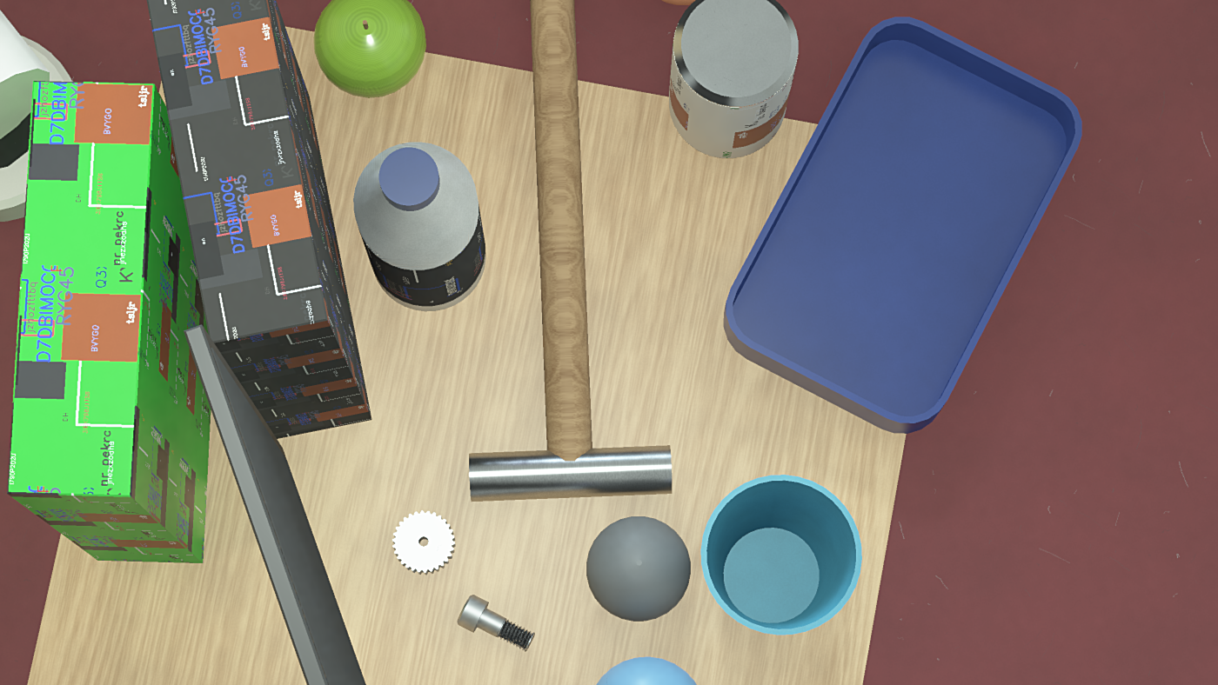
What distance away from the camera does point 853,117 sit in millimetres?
1783

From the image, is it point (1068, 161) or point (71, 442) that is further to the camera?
point (1068, 161)

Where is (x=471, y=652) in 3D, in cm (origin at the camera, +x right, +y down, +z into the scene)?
(-7.5, 16.9, 173.0)

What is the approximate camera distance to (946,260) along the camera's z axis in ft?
5.80

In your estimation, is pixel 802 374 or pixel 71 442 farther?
pixel 802 374

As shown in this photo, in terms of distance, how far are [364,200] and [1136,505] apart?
46.2 cm

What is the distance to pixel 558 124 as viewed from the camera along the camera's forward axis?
1758 mm

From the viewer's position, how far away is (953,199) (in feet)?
5.82

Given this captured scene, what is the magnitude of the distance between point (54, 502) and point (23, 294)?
10.0 cm

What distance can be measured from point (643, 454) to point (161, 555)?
0.27 metres

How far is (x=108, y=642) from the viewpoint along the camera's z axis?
173.1 centimetres

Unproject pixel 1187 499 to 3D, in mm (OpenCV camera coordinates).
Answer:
(319, 87, 1747)

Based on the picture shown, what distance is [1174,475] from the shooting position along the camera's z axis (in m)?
1.75

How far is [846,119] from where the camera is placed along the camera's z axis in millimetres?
1783

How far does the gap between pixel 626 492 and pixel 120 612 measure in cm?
28.5

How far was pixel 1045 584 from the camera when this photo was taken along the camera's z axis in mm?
1738

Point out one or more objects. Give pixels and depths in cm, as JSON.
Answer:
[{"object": "gear", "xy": [419, 532], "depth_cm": 172.9}, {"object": "cup", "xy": [781, 555], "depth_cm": 173.6}]
